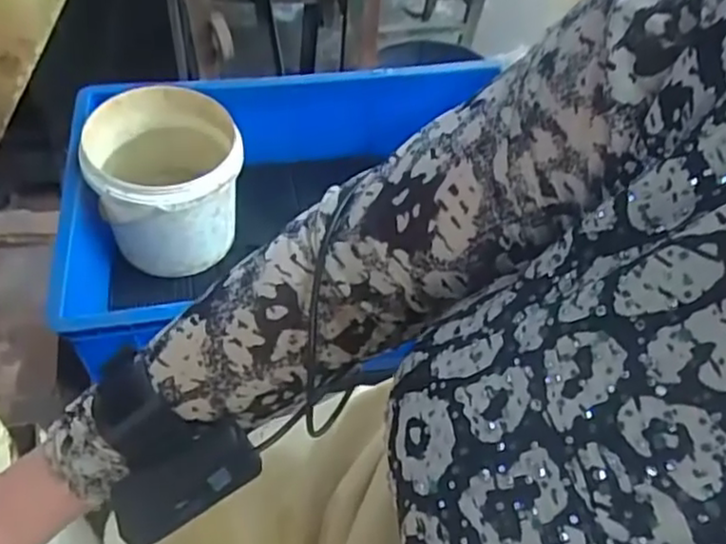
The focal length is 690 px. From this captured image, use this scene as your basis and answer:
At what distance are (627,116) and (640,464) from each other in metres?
0.112

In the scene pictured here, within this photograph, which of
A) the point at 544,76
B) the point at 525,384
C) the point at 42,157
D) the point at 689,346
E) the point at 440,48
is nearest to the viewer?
the point at 689,346

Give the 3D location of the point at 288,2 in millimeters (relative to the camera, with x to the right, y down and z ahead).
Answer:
(-243, -878, 2233)

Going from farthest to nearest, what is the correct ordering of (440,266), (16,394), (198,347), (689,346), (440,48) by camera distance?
(440,48) > (16,394) > (198,347) > (440,266) > (689,346)

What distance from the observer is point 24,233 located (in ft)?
5.325

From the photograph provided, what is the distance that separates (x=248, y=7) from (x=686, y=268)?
6.747 feet

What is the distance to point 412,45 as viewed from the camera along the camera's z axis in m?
2.036

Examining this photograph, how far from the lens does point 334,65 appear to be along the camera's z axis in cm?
252.5

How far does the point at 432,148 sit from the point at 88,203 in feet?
1.762

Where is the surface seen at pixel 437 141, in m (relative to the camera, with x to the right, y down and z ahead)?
(0.032, -0.056, 0.295)

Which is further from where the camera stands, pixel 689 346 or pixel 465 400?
pixel 465 400

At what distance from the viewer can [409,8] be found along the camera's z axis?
2.697m

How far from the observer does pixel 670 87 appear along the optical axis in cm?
21.6

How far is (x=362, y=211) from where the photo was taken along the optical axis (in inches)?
12.60

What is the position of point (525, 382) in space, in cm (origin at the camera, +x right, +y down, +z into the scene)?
(5.3, 3.6, 22.3)

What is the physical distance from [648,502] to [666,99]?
123 millimetres

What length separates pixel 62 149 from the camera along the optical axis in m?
1.565

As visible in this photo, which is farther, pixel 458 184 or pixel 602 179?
pixel 458 184

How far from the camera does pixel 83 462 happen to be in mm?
352

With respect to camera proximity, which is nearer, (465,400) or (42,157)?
(465,400)

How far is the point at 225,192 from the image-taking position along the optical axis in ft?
2.373

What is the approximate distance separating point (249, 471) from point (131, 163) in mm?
522

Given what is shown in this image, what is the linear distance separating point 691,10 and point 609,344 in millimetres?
104
